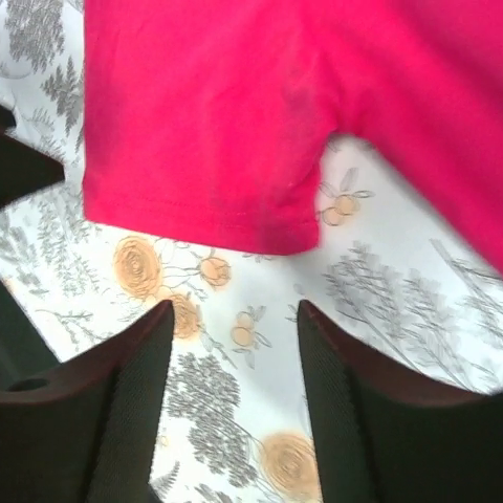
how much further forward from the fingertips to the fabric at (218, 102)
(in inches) 4.4 inches
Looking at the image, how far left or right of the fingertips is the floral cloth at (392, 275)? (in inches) right: 2.8 inches
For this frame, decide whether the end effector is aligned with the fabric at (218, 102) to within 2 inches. yep
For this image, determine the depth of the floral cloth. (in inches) 7.2 inches
